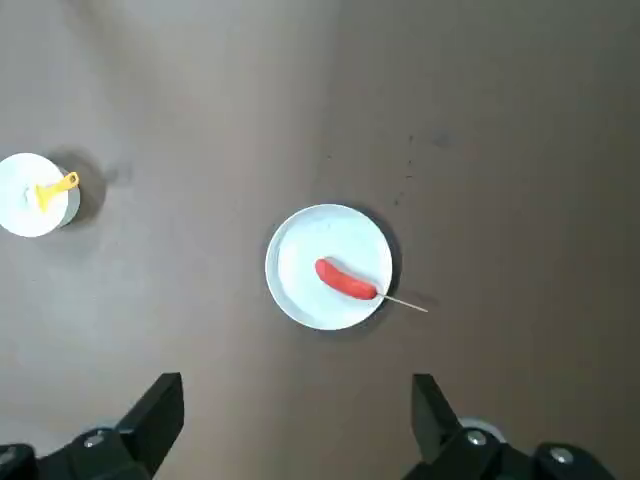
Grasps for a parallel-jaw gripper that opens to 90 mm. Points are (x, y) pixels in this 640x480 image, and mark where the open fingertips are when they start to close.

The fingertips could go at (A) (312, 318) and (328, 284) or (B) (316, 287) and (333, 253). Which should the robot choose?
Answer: B

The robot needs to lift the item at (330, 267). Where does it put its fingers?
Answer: [[337, 295], [351, 267]]

